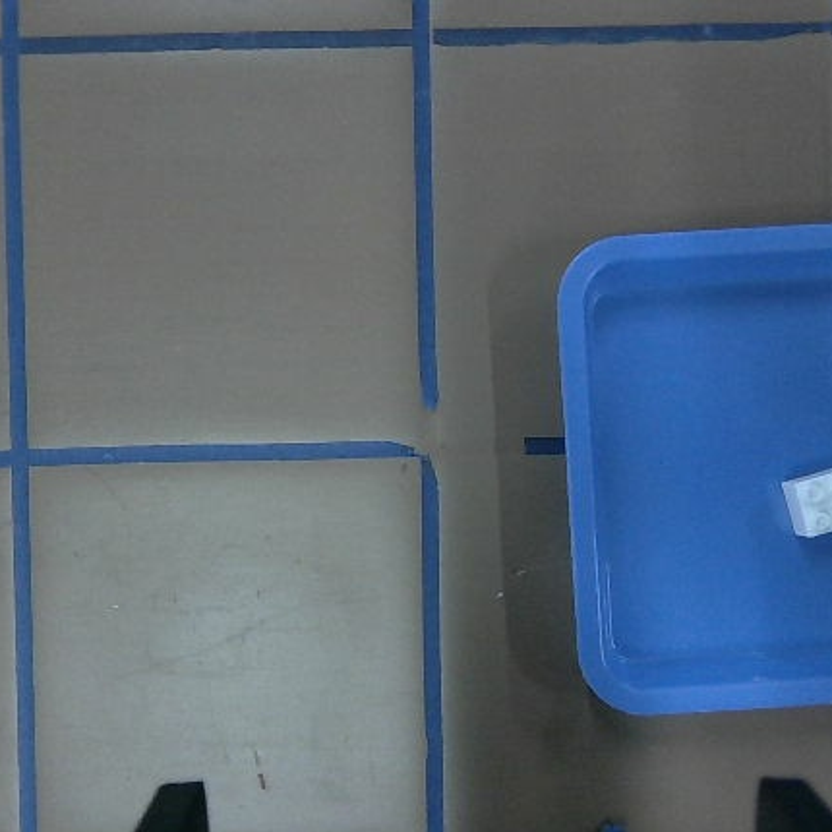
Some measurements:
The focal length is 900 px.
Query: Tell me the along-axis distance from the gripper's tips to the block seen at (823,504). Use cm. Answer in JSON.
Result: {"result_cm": 35.1}
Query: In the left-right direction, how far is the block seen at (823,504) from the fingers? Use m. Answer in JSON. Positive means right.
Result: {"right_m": 0.215}
